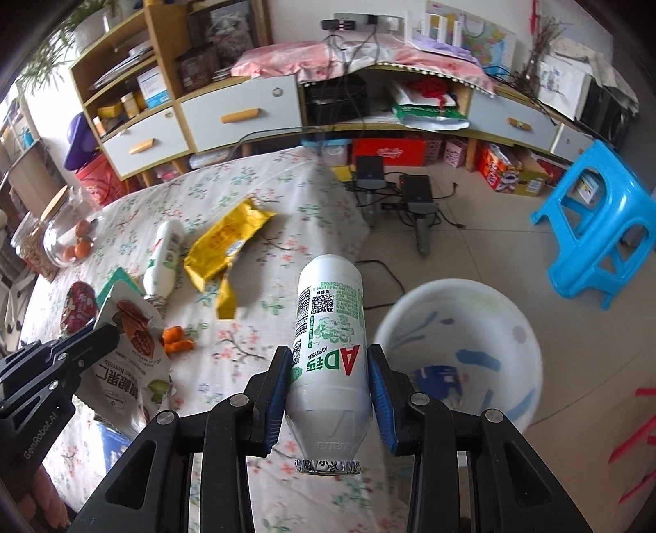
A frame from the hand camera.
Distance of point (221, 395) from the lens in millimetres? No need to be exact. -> The camera is separated from point (221, 395) by 193 mm.
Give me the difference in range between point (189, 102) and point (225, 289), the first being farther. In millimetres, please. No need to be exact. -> The depth of point (189, 102) exceeds that of point (225, 289) by 297 mm.
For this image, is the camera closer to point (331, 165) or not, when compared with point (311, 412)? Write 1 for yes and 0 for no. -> 0
